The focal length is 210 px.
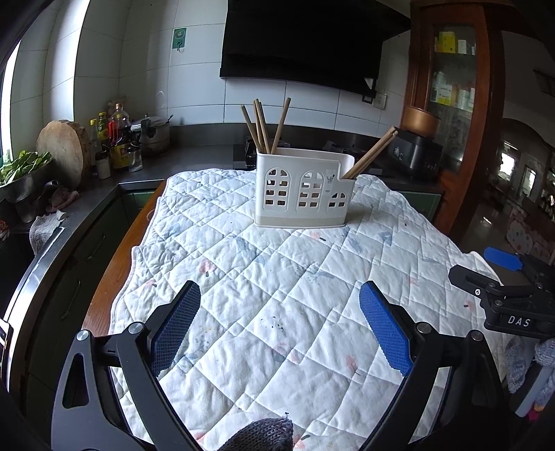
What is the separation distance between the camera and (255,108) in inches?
13.88

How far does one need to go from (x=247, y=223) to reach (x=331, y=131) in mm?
995

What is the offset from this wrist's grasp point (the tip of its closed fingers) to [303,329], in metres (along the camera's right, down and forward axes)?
(0.028, 0.091, 0.104)

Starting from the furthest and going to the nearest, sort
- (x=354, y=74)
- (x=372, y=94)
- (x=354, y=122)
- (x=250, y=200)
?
(x=354, y=122) → (x=372, y=94) → (x=354, y=74) → (x=250, y=200)

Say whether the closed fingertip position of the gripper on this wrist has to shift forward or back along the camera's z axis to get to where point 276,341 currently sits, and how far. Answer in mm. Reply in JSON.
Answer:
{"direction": "forward", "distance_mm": 88}

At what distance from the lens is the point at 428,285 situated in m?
0.301

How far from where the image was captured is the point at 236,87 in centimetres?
94.9

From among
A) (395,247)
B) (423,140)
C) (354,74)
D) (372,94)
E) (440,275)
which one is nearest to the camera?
(440,275)

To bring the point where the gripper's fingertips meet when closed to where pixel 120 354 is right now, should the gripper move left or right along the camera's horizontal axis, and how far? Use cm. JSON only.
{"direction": "left", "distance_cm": 5.5}

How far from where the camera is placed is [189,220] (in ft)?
1.345

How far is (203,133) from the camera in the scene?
1.026 meters

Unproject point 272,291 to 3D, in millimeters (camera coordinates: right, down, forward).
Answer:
(-11, 92, 282)

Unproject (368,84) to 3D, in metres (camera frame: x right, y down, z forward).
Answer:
(0.525, -0.830, 0.992)

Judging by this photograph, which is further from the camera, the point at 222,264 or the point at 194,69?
the point at 194,69

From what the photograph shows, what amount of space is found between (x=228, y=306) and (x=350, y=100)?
1.288m

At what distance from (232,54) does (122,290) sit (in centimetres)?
107.6

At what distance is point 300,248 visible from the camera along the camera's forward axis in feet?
1.201

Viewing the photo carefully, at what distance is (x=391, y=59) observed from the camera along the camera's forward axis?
938mm

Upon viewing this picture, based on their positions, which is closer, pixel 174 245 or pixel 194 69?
pixel 174 245

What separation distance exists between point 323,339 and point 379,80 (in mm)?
1446

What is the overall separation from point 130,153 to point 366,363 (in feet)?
3.083

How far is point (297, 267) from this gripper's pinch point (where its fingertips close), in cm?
19.9

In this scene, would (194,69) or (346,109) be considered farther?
(346,109)

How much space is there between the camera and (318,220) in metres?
0.421

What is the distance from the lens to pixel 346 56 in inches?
33.64

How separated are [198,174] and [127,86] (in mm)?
870

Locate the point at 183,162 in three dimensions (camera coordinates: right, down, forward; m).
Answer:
(-0.391, -0.250, 0.782)
